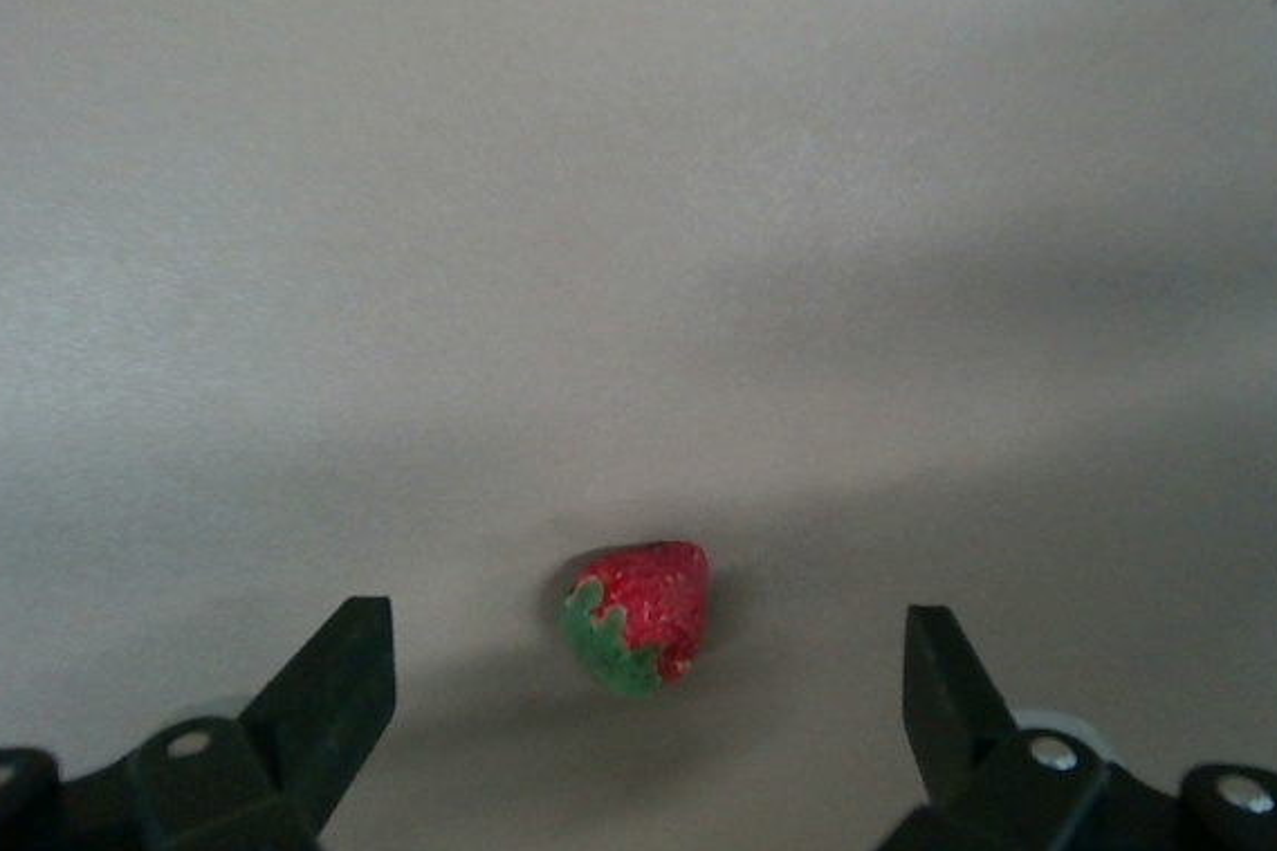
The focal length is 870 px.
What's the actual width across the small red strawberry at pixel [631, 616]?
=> 3.1 centimeters
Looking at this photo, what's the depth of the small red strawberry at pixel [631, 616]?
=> 18.3 centimeters
